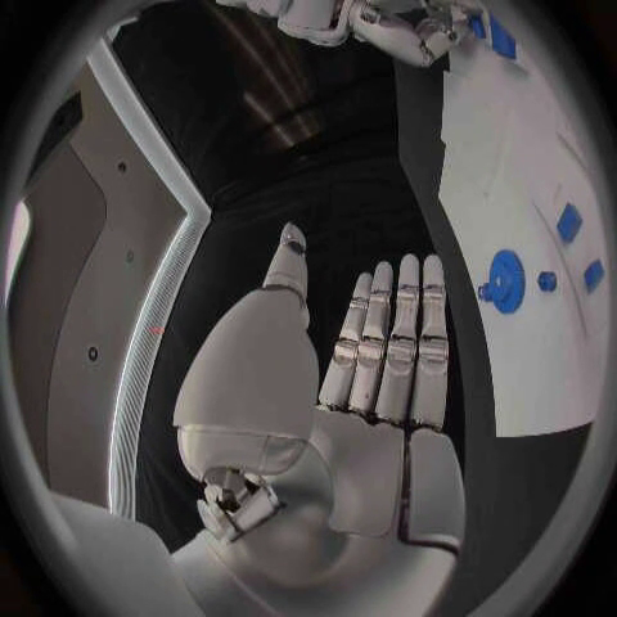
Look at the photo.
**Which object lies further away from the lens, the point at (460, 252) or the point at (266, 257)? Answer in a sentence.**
The point at (266, 257) is farther.

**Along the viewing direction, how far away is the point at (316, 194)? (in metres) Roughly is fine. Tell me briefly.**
Around 1.10 m.

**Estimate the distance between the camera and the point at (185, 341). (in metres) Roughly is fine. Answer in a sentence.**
The camera is 1.04 m from the point at (185, 341).

